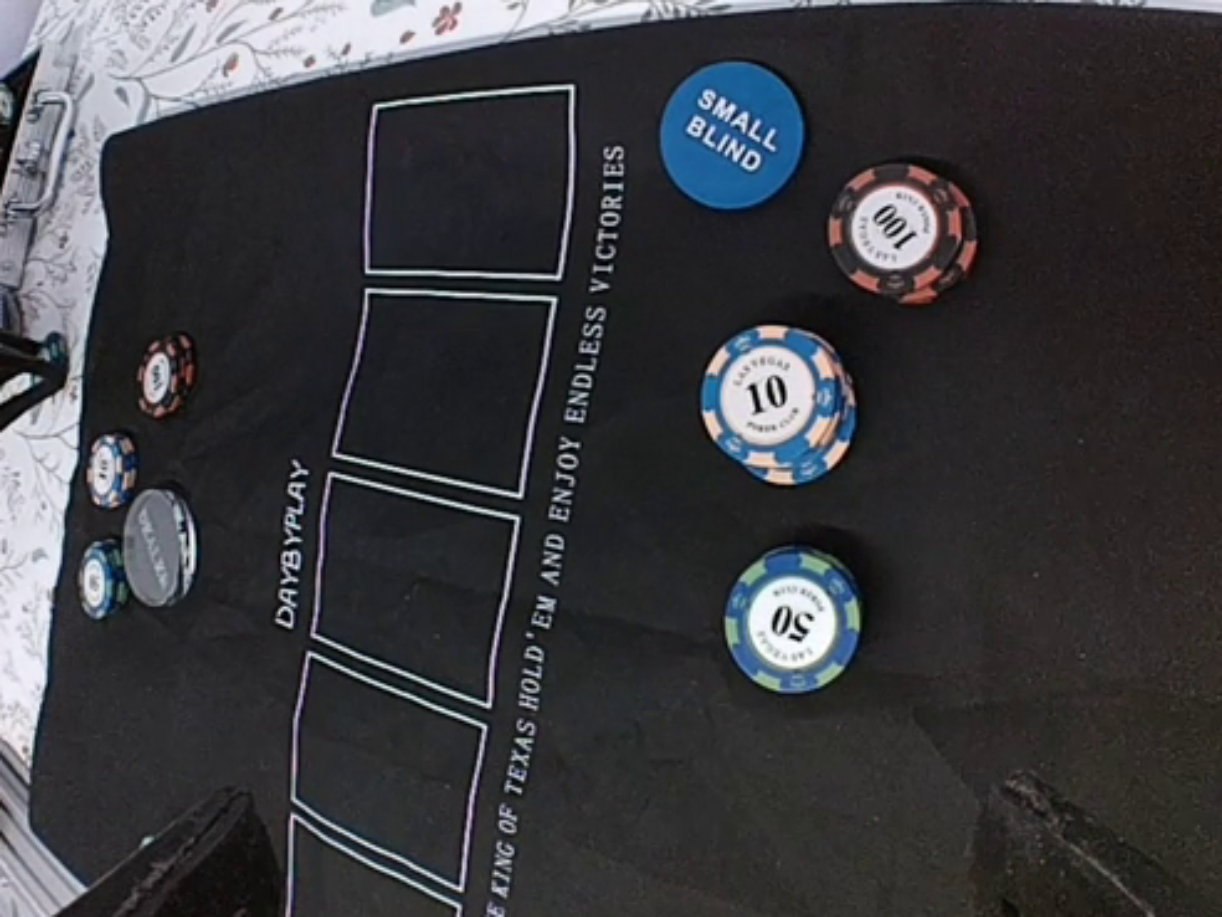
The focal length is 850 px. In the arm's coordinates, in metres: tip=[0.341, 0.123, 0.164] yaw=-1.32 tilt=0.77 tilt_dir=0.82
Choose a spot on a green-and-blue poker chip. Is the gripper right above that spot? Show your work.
Green-and-blue poker chip: at (793, 617)
Going straight down, the gripper lands at: (871, 674)
Error right in the image ≈ -0.019 m
Error up in the image ≈ 0.018 m
Image right, in the arm's axes = (cos(yaw), sin(yaw)) = (cos(-1.32), sin(-1.32)) = (0.248, -0.969)
Image up, in the arm's axes = (-sin(yaw), cos(yaw)) = (0.969, 0.248)
Move = error right * image right + error up * image up = -0.019 * (0.248, -0.969) + 0.018 * (0.969, 0.248) = (0.013, 0.023) m
Target = tip + move = (0.341, 0.123) + (0.013, 0.023) = (0.354, 0.146) m
Distance to move = sqrt(0.013^2 + 0.023^2) = 0.026 m
Lined up (within 0.02 m)? 0.026 >= 0.02, so no
